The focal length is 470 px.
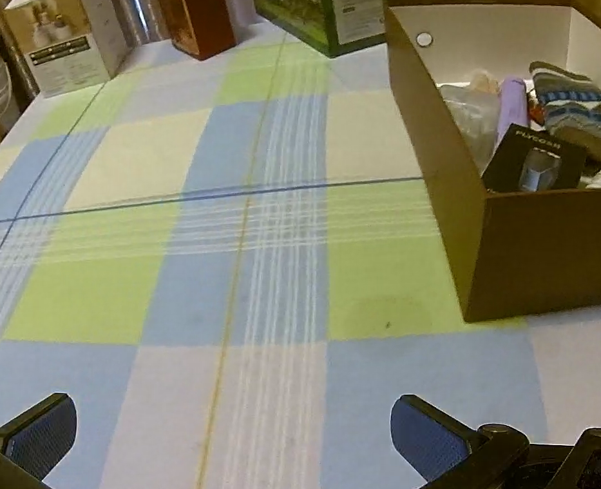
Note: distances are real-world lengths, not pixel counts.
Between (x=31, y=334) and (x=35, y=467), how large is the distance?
1.110 feet

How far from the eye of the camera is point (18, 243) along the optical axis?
46.7cm

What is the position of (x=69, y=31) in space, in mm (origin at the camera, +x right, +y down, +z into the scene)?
(-343, -340, 637)

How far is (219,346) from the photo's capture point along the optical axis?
34.4cm

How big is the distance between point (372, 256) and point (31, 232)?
36.6 cm

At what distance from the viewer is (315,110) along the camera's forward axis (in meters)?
0.551

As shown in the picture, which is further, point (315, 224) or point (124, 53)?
point (124, 53)

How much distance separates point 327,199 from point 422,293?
0.135m

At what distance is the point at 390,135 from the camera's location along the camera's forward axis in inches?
19.61

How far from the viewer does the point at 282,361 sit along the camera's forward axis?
32.9 centimetres

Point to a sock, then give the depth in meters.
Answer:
(576, 107), 0.419 meters

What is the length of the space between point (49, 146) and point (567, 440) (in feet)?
2.225

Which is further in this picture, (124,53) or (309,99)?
(124,53)

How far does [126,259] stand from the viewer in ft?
1.391

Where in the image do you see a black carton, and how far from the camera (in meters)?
(534, 159), 0.374 meters

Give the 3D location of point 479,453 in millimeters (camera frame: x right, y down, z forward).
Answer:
(34, 37, 79)

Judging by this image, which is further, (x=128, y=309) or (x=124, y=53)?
(x=124, y=53)

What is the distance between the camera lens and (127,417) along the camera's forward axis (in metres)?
0.309

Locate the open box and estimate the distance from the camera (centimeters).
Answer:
(589, 249), 27.4 centimeters

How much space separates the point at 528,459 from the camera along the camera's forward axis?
0.080 meters
